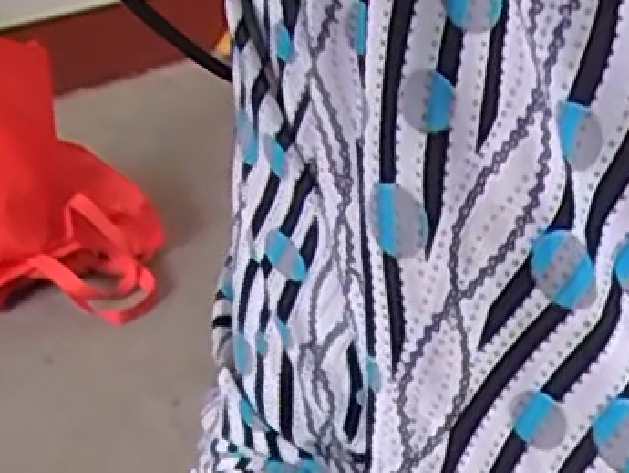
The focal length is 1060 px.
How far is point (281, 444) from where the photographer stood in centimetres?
33.7

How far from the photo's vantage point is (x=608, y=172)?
0.194 m

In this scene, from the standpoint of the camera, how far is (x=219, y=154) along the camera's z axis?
2.063 metres

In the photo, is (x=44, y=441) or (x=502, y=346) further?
(x=44, y=441)

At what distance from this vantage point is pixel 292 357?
315 mm

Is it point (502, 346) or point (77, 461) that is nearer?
point (502, 346)

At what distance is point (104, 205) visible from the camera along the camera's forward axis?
1.578 meters

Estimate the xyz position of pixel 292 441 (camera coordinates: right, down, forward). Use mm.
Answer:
(-7, 65, 337)

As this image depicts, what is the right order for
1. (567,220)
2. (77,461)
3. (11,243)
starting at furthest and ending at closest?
(11,243) > (77,461) > (567,220)

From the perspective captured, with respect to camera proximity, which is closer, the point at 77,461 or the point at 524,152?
the point at 524,152

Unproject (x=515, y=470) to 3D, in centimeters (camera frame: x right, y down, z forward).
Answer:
(4.2, 4.9, 22.4)

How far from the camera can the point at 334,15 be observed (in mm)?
238

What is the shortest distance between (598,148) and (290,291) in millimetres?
126

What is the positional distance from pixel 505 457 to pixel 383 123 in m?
0.075

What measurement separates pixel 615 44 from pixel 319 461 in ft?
0.613

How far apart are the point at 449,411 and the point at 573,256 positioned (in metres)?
0.044

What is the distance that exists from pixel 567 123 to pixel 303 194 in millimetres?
94

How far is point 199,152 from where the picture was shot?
79.93 inches

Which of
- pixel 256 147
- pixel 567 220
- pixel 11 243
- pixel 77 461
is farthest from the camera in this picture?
pixel 11 243

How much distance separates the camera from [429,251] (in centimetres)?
22.4

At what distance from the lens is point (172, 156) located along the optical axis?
1.972m

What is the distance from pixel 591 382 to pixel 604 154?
0.157 feet

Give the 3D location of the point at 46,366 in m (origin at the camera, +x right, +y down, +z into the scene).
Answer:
(-0.356, 0.172, 1.395)
